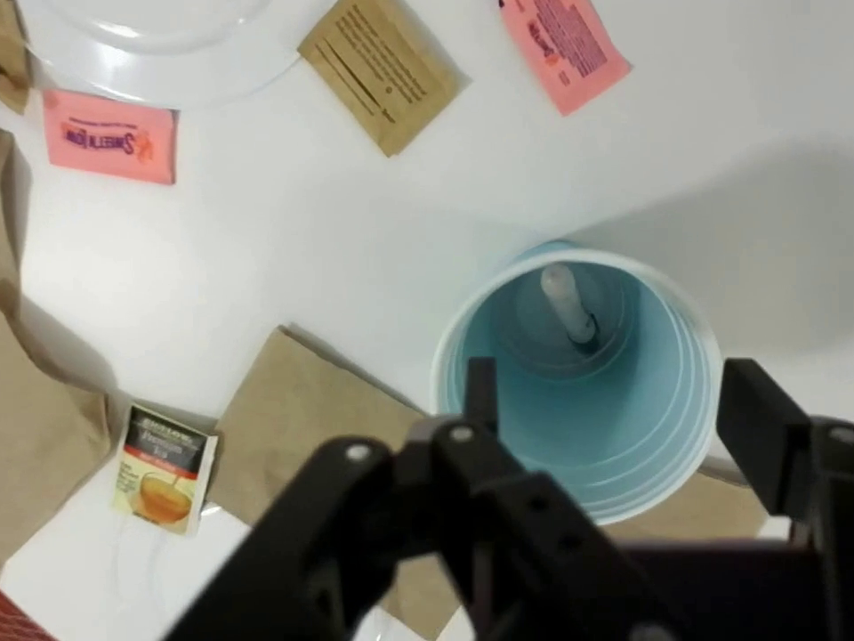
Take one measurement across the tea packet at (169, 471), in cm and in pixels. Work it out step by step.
True size ≈ 4.9 cm
Opposite edges: (120, 459), (207, 482)
Size in pixels = sqrt((207 - 120)^2 + (482 - 459)^2) = 90 px
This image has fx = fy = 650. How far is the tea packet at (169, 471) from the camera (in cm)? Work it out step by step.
Distance = focal length * true size / size in pixels = 650 * 4.9 / 90 = 35.4 cm
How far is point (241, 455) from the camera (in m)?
0.345
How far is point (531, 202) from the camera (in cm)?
30.7
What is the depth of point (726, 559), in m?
0.093
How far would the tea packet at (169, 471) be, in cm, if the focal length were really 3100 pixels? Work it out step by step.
Distance = focal length * true size / size in pixels = 3100 * 4.9 / 90 = 168.8 cm
